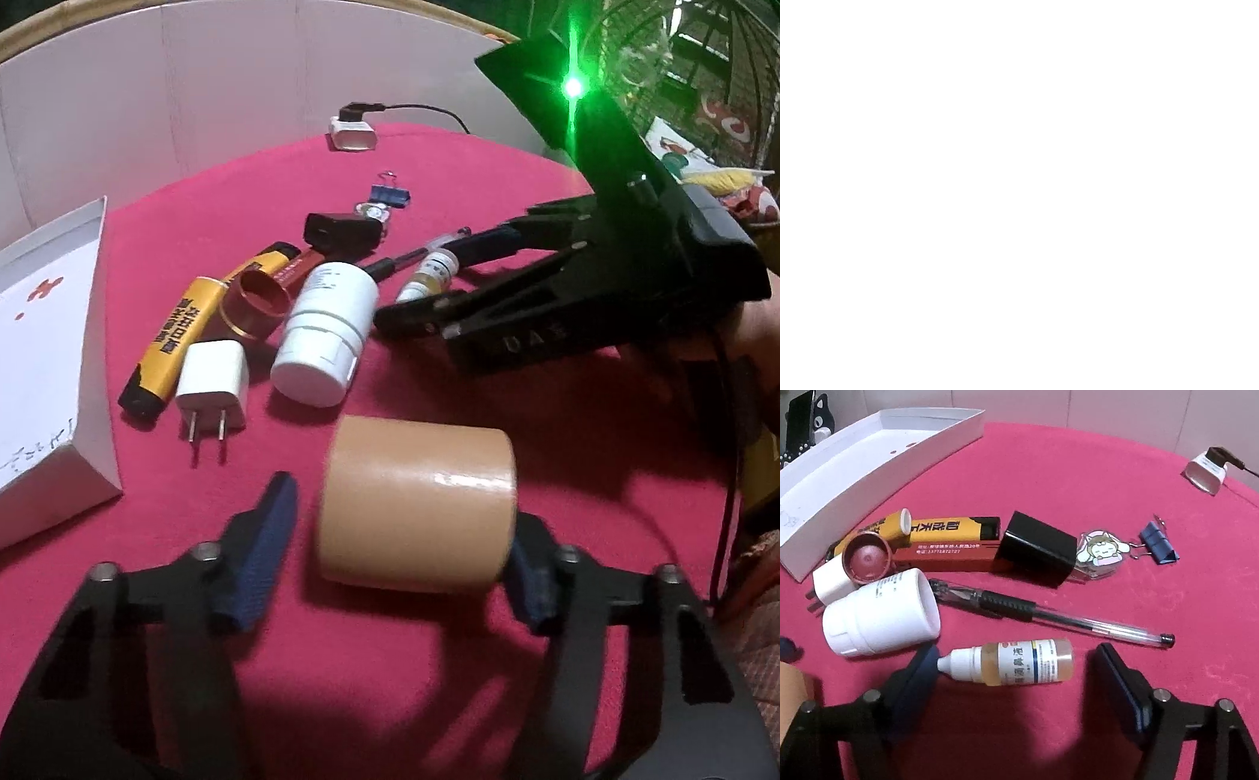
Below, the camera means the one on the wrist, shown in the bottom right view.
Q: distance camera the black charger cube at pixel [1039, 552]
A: 12.9 cm.
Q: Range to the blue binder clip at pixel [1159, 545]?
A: 15.9 cm.
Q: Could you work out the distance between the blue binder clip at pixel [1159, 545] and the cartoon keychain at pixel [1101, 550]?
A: 5.4 cm.
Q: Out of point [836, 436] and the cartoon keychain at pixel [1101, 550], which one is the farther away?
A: Point [836, 436].
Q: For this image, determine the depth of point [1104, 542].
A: 15.0 cm.
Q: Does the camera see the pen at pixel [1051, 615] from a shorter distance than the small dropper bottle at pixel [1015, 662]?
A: No.
